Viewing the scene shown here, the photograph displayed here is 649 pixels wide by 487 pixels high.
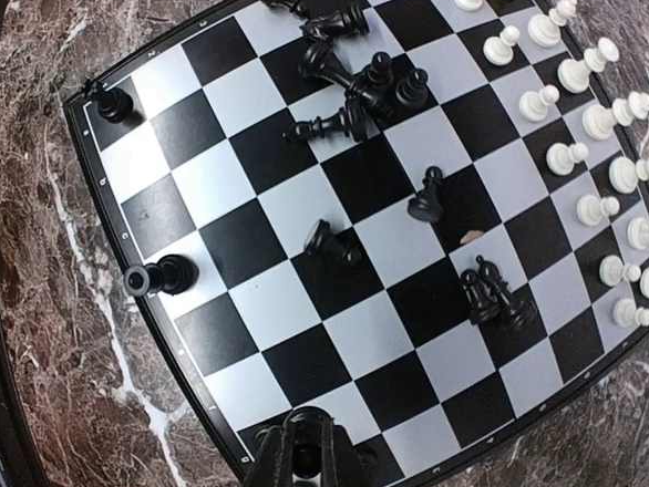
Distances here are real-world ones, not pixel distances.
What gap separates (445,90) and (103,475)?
300 millimetres

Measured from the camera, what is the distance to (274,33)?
169 mm

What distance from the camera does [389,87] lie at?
0.17m

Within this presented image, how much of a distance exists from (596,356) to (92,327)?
0.925 ft

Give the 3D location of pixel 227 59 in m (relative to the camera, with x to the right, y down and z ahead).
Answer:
(-0.047, -0.092, 0.169)

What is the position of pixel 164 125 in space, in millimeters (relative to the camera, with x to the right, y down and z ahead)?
(-78, -58, 169)

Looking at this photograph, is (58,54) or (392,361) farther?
(58,54)

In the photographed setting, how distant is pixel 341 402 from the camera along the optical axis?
0.544ft

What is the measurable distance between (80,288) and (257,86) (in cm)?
14.8

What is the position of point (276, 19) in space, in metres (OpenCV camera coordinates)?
(-0.023, -0.114, 0.169)

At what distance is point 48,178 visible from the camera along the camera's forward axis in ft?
0.61

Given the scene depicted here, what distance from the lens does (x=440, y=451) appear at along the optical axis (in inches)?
6.52

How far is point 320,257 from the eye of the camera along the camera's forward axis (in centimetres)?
16.7

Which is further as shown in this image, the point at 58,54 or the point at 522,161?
the point at 58,54

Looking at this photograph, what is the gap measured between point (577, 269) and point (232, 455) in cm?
19.9

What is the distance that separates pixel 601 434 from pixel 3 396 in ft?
1.34

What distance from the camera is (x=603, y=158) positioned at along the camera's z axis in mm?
166

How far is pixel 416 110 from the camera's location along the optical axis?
16.7cm

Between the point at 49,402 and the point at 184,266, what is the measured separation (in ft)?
0.48

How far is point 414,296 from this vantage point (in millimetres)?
166

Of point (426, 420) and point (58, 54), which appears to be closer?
point (426, 420)
